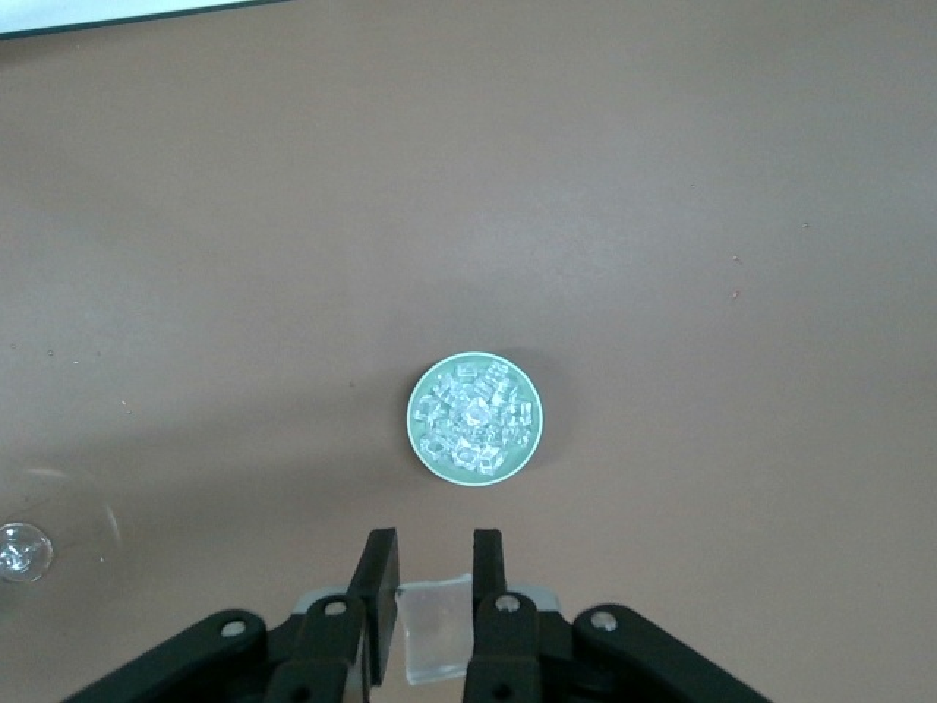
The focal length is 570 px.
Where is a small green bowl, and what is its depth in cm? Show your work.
Pixel: (519, 454)
Opposite edges: (407, 418), (542, 418)
Size in the image = 542 − 407 = 135 px
Real size ≈ 13.4 cm
Depth = focal length × real size / size in the image = 570 × 13.4 / 135 = 56.6 cm
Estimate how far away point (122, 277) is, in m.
0.600
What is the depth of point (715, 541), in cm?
62.3
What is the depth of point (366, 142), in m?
0.588
